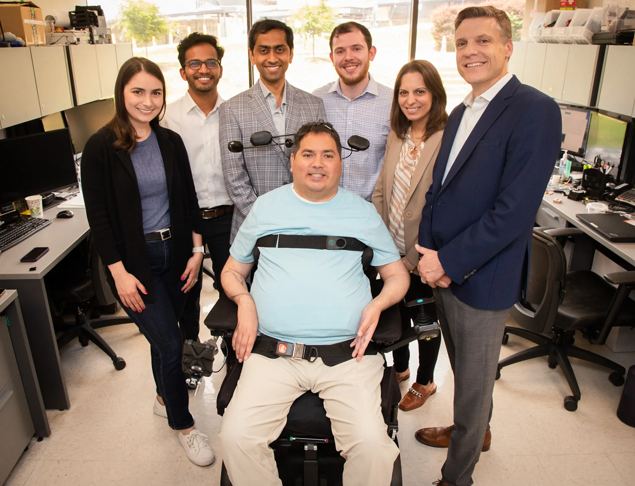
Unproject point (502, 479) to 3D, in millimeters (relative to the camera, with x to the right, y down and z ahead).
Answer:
(763, 976, 2082)

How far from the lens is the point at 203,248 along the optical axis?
2.33 metres

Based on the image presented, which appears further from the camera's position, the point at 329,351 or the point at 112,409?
the point at 112,409

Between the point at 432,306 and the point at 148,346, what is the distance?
1.87 m

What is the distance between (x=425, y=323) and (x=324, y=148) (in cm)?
72

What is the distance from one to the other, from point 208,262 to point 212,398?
1859 millimetres

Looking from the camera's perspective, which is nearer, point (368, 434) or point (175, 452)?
point (368, 434)

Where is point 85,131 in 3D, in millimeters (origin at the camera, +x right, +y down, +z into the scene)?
(-1872, -895, 4059)

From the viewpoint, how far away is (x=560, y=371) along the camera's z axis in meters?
2.80

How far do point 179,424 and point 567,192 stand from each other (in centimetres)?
287

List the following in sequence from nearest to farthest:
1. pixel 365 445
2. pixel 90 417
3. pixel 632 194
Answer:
pixel 365 445 < pixel 90 417 < pixel 632 194

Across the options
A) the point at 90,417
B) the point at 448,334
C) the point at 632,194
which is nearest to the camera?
the point at 448,334

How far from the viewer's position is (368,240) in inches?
72.9

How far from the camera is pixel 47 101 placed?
3.22 metres

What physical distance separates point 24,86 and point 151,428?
2.06 meters

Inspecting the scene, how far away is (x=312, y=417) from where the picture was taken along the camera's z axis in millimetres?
1588

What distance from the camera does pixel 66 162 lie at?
3254mm

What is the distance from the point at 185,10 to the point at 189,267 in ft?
13.7

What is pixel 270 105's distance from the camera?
7.48 ft

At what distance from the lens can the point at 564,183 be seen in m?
3.67

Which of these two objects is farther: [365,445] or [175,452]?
[175,452]

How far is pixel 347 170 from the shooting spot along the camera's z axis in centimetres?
231

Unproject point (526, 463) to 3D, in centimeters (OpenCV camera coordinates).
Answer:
(90, 95, 217)
